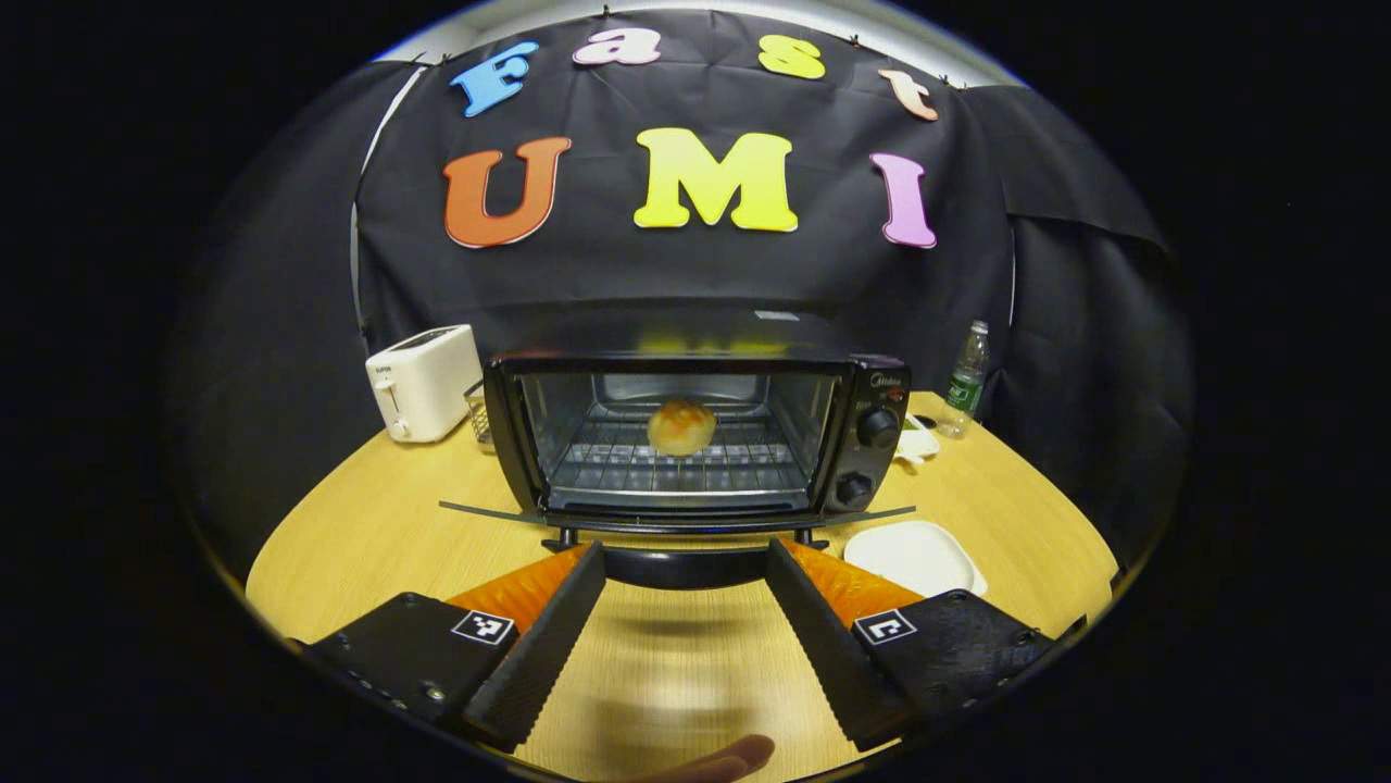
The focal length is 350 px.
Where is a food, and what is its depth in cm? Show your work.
Position in the image: (683, 420)
Endpoints: (648, 420), (712, 436)
Span in the image = √((712 - 648)² + (436 - 420)²) = 66 px
True span ≈ 6.4 cm
Depth = focal length · true span / span in the image = 350 · 6.4 / 66 = 33.9 cm
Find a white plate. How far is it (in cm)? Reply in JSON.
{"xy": [910, 550], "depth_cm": 25.3}
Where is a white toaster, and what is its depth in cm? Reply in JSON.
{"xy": [422, 373], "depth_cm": 39.1}
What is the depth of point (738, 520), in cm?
29.4
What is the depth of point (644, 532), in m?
0.286
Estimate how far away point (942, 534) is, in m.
0.257
